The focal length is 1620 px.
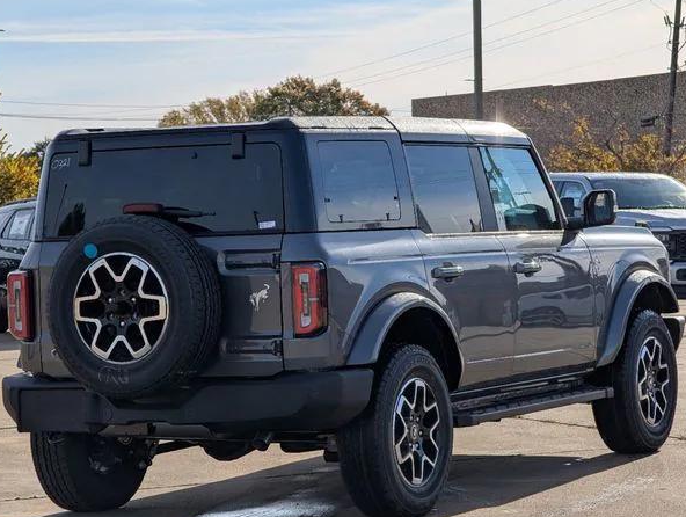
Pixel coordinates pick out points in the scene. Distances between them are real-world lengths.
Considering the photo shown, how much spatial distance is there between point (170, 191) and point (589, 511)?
8.28 ft

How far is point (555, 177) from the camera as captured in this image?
842 inches

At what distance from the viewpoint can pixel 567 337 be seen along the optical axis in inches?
363

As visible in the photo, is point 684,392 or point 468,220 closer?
point 468,220

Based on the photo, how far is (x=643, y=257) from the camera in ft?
33.2

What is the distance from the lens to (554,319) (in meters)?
9.11

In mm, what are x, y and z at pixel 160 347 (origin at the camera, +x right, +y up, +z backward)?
(-804, -391, -7124)

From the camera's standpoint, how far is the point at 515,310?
8731mm

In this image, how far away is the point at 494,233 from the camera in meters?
8.77

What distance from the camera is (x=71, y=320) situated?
7.38m

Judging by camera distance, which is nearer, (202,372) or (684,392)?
(202,372)

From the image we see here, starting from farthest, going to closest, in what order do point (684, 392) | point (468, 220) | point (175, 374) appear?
1. point (684, 392)
2. point (468, 220)
3. point (175, 374)

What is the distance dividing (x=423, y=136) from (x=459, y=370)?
4.02 feet

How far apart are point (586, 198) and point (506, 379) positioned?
1438 millimetres

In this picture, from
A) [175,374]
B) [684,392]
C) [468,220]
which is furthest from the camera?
[684,392]

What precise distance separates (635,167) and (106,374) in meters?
43.9

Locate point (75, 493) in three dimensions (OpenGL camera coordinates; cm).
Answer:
(-134, -118, -814)

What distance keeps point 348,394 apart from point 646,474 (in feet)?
7.94

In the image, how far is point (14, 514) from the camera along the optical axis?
26.8 ft

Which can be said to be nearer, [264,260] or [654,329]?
[264,260]

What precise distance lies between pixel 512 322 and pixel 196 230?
6.64 feet

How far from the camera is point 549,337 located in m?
9.08

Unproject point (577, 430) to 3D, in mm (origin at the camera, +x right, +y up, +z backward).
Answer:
(1557, -1142, -10736)
